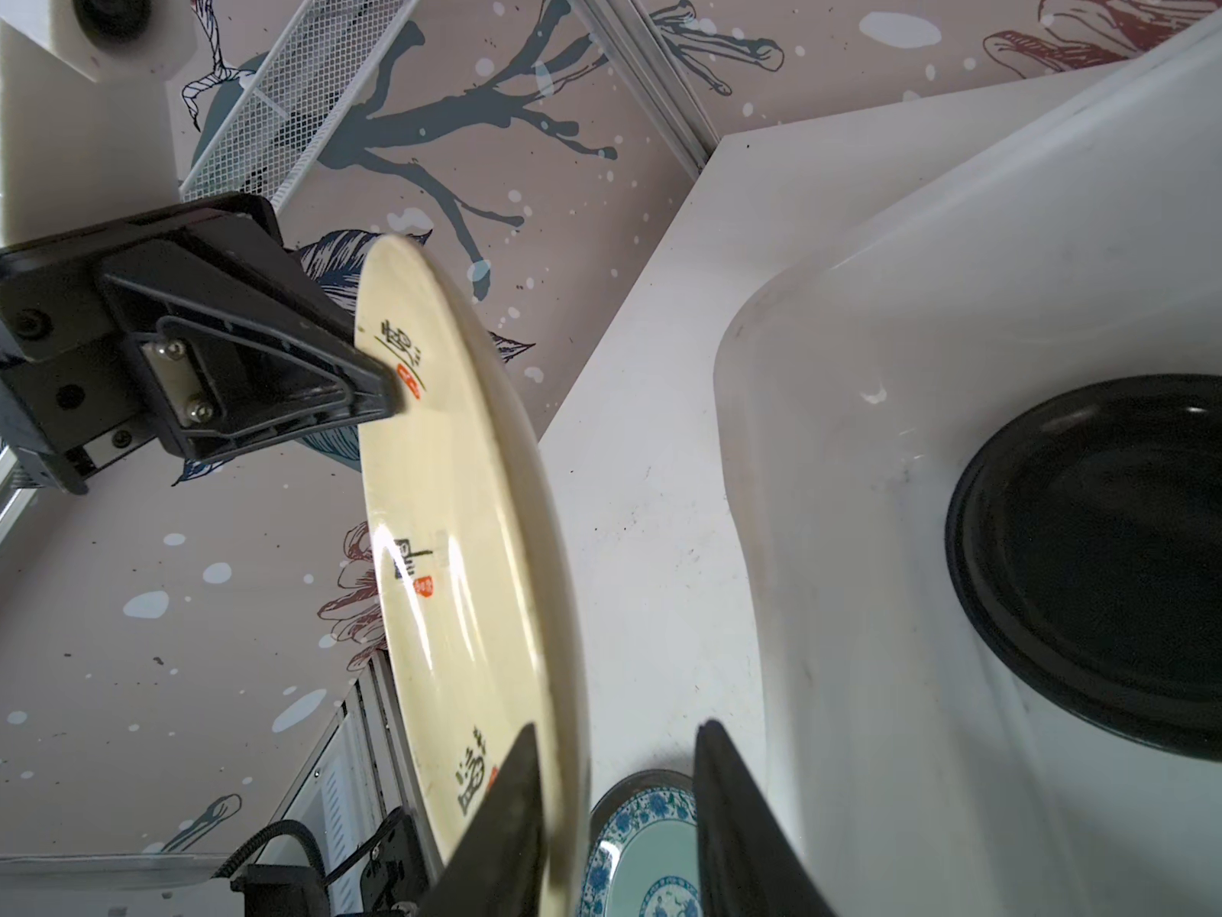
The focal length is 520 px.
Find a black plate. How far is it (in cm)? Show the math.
Position in the image: (1161, 571)
Opposite edges: (1151, 376), (1151, 746)
Size in pixels = 746 - 376 = 370 px
True size ≈ 14.8 cm
Distance = focal length * true size / size in pixels = 520 * 14.8 / 370 = 20.8 cm
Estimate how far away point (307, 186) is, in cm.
48.0
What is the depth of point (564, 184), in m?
0.603
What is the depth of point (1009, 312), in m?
0.239
